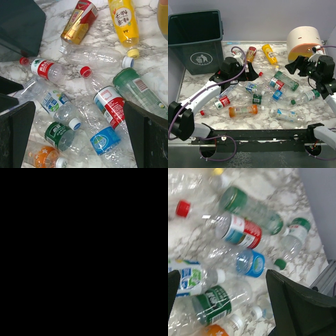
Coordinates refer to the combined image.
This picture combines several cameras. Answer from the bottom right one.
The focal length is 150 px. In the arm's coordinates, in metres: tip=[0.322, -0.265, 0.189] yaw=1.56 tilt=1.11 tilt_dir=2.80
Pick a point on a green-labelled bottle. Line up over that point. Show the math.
Green-labelled bottle: at (215, 302)
Where the gripper would land: (184, 273)
Error right in the picture ≈ 0.060 m
Error up in the picture ≈ -0.054 m
Picture right, in the arm's axes = (cos(yaw), sin(yaw)) = (cos(1.56), sin(1.56)) = (0.011, 1.000)
Picture up, in the arm's axes = (-sin(yaw), cos(yaw)) = (-1.000, 0.011)
Move = error right * picture right + error up * picture up = 0.060 * (0.011, 1.000) + (-0.054) * (-1.000, 0.011) = (0.055, 0.059) m
Goal = tip + move = (0.322, -0.265) + (0.055, 0.059) = (0.377, -0.206) m
Distance to move = sqrt(0.055^2 + 0.059^2) = 0.081 m
Already lined up (within 0.02 m)? 0.081 >= 0.02, so no
